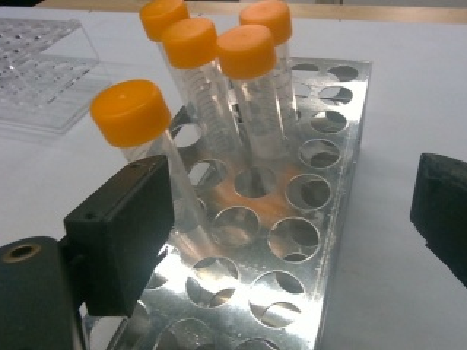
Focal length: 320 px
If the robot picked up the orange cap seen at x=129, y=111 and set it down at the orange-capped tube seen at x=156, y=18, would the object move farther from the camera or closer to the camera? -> farther
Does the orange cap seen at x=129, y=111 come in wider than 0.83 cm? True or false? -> true
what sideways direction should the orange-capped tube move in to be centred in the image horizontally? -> right
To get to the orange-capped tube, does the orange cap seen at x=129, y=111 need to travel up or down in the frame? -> up
